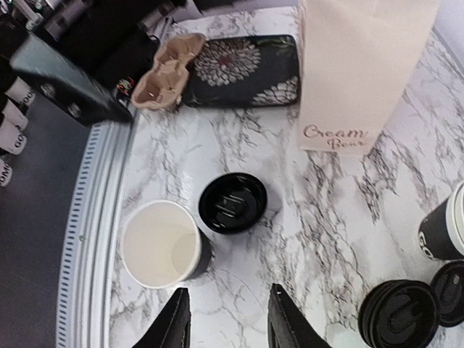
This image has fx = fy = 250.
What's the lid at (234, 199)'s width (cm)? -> Roughly 8.7 cm.
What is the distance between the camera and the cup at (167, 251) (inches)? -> Roughly 12.9 in.
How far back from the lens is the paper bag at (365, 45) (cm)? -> Roughly 17.4 cm.
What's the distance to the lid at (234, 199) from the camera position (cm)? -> Roughly 33.8 cm.
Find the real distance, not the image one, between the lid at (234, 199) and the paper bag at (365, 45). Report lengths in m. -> Roughly 0.246 m.
